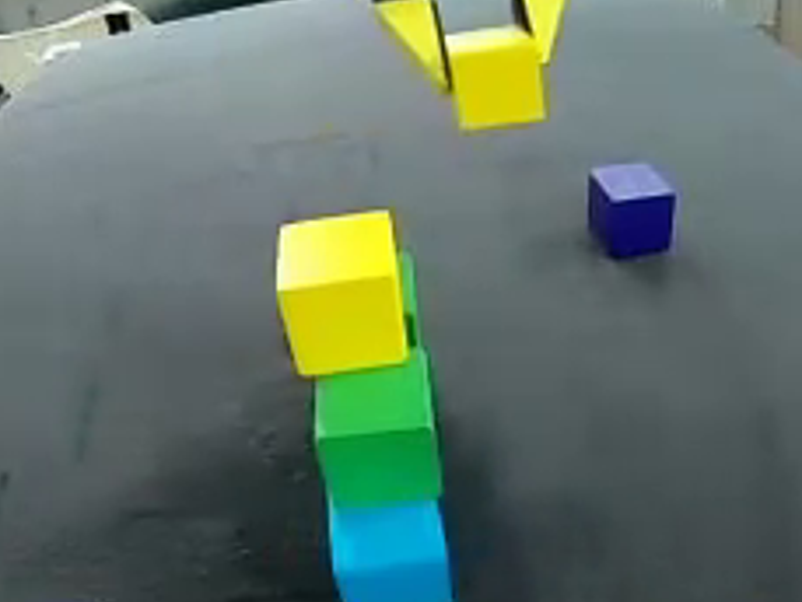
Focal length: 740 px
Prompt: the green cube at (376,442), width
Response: 3.0 cm

